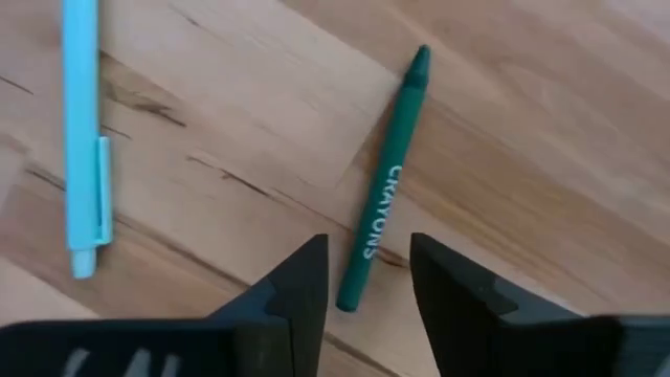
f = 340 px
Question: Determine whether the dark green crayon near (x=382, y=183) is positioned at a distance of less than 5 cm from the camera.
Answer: no

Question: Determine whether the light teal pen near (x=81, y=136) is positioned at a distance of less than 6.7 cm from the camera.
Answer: no

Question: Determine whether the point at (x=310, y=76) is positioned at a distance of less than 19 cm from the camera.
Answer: yes

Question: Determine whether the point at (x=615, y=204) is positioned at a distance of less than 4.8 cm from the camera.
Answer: no

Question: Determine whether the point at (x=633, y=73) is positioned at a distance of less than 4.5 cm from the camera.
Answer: no

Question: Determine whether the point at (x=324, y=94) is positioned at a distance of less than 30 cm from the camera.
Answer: yes

